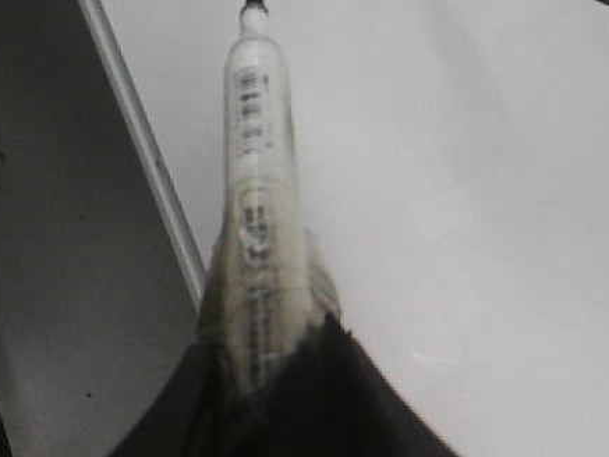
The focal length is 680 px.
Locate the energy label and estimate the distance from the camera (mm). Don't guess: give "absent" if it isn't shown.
absent
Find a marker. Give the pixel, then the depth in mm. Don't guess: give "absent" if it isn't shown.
column 258, row 153, 138 mm
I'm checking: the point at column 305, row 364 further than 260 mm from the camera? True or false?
False
